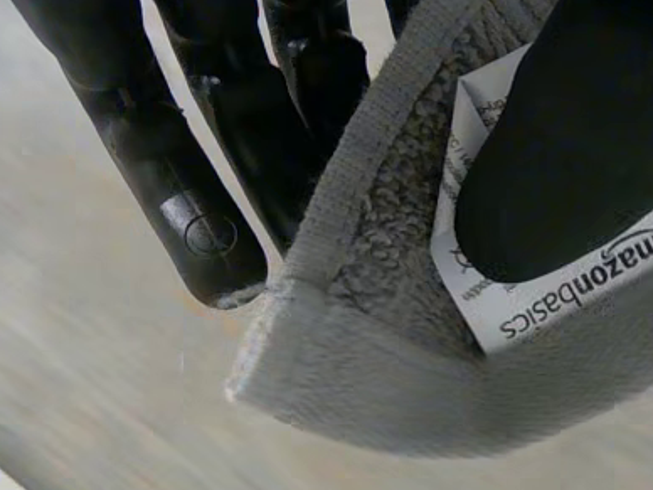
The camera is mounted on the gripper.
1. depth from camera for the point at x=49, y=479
59.9 centimetres.
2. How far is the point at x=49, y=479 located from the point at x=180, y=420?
I get 13.5 centimetres.
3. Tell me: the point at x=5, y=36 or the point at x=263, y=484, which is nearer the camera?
It's the point at x=263, y=484.
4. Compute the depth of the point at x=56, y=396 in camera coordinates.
It's roughly 61.5 centimetres from the lens.
